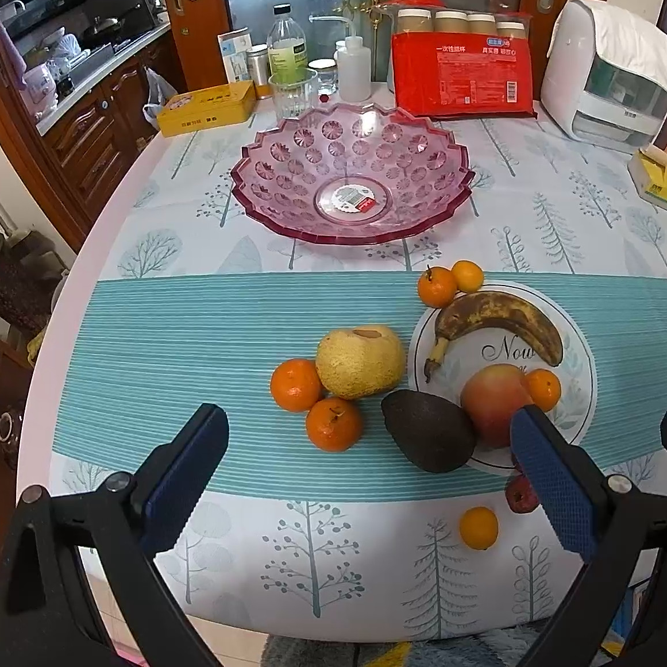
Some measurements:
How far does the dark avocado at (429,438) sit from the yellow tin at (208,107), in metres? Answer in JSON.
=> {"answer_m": 0.630}
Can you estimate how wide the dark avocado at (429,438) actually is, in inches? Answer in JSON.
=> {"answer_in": 2.2}
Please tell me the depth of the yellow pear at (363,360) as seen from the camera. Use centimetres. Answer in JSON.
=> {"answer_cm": 25.6}
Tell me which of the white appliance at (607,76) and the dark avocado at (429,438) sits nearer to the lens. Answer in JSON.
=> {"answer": "dark avocado"}
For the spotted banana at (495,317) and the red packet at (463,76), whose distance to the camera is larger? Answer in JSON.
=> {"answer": "red packet"}
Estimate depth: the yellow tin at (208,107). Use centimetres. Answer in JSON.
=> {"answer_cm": 51.8}
